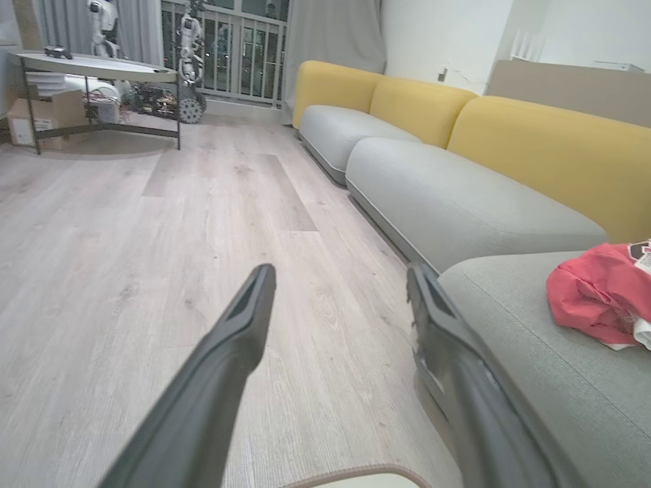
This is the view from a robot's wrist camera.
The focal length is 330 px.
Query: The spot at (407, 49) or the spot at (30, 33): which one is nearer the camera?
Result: I'd say the spot at (30, 33).
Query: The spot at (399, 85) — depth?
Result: About 2.47 meters.
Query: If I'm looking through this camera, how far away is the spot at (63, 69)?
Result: 1.59 meters, roughly.
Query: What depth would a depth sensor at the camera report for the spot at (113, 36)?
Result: The depth is 2.66 meters.
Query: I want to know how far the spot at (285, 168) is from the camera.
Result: Approximately 2.19 meters.
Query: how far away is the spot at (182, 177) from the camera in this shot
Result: Approximately 1.77 meters.
